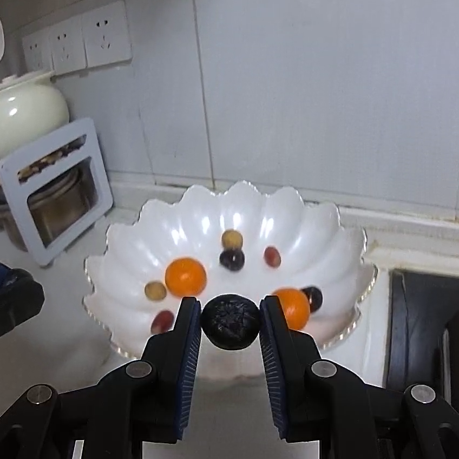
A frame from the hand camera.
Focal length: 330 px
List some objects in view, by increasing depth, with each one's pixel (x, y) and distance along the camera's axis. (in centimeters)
1. orange fruit: [294, 303]; 28.2 cm
2. brown round fruit: [163, 321]; 30.6 cm
3. orange fruit: [184, 276]; 33.9 cm
4. brown round fruit: [153, 290]; 34.3 cm
5. brown round fruit: [272, 257]; 38.5 cm
6. white scalloped bowl: [289, 241]; 40.3 cm
7. brown round fruit: [231, 238]; 40.6 cm

